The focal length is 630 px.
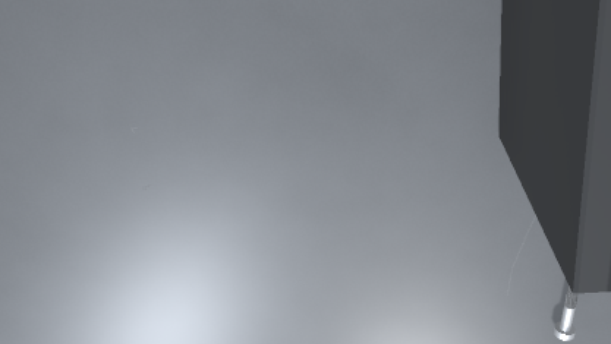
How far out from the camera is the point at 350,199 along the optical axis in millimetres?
213

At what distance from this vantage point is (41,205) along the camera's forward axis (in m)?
0.225

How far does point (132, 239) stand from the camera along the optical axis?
228 mm

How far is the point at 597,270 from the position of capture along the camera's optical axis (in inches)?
4.75

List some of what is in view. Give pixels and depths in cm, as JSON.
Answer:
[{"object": "bolt", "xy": [566, 325], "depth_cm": 22.2}]

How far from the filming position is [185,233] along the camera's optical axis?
225 mm

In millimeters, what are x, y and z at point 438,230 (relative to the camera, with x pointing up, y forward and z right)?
(-20, 216, 46)

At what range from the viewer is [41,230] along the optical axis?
0.753 feet

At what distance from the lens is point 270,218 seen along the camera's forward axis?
219 millimetres

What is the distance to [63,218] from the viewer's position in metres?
0.226
